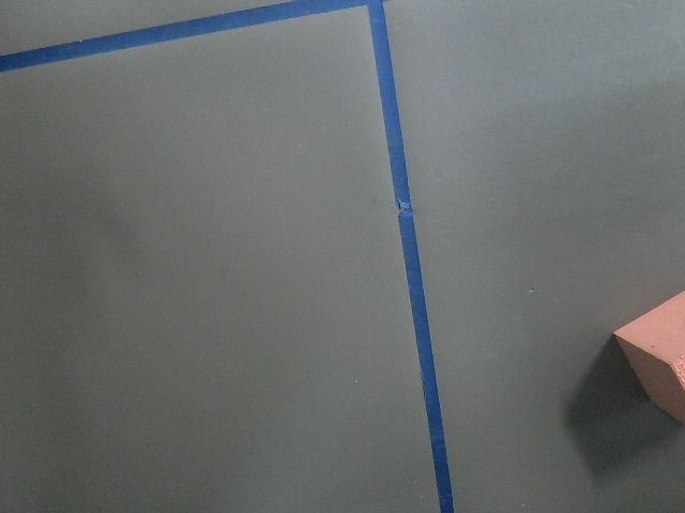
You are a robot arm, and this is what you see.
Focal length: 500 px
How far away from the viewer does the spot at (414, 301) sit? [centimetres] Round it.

roughly 34 centimetres

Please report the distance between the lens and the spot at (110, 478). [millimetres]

roughly 360 millimetres

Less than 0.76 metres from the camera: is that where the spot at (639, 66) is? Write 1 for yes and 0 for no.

1

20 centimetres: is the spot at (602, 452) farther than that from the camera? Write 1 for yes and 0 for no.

1

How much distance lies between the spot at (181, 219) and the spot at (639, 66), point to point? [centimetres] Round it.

roughly 31 centimetres

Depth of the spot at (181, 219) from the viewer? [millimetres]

roughly 331 millimetres

